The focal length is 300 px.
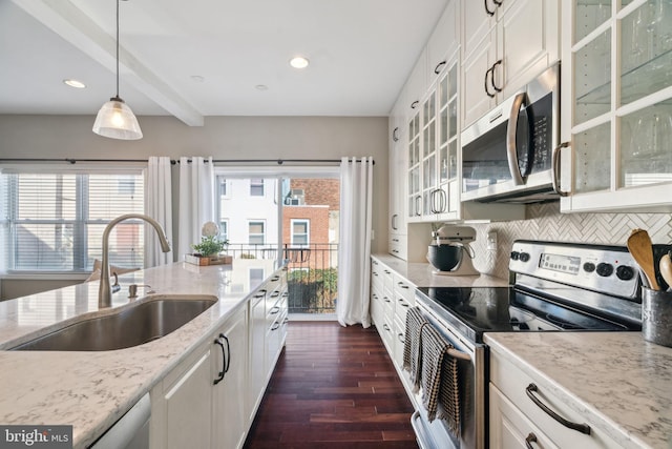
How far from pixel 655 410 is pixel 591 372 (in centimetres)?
14

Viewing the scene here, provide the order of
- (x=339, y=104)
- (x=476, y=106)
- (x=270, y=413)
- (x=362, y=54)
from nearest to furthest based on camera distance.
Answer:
(x=476, y=106) < (x=270, y=413) < (x=362, y=54) < (x=339, y=104)

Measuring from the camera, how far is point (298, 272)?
13.6 ft

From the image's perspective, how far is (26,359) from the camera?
72 centimetres

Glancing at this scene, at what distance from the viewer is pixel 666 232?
1.01 m

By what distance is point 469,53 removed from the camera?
1604mm

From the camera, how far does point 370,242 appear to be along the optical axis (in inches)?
144

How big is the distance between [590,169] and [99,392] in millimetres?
1381

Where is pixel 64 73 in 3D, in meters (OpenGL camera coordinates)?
(-2.46, 1.37, -2.69)

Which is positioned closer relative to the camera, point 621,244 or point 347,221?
point 621,244

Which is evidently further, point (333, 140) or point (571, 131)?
point (333, 140)

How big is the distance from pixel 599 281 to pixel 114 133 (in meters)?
2.87

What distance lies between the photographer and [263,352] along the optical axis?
1.87 metres

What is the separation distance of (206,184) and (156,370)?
3.29m

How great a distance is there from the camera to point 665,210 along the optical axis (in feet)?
2.85

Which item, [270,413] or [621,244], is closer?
[621,244]

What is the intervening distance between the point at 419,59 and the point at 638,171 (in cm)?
210

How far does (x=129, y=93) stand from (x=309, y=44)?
6.93 feet

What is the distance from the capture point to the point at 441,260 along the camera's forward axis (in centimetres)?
208

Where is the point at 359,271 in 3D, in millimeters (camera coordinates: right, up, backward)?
(289, -579, -3635)

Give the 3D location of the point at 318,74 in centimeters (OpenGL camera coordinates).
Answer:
(-16, 138, -272)

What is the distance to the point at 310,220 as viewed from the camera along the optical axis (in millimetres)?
4027

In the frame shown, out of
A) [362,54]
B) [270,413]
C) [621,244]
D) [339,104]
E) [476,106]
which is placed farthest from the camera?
[339,104]
